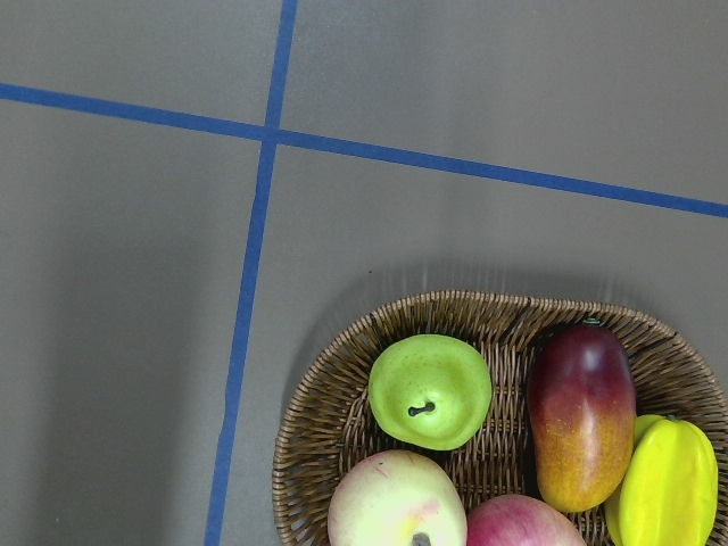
Jaw opening for the green apple? Measure in cm. Number only. 7.3
Say how far the starfruit at x=668, y=481 is from the green apple at x=431, y=390. Measure in cm. Number only. 17.3
What's the distance from my viewpoint to the starfruit? Measure in cm. Number only. 32.8
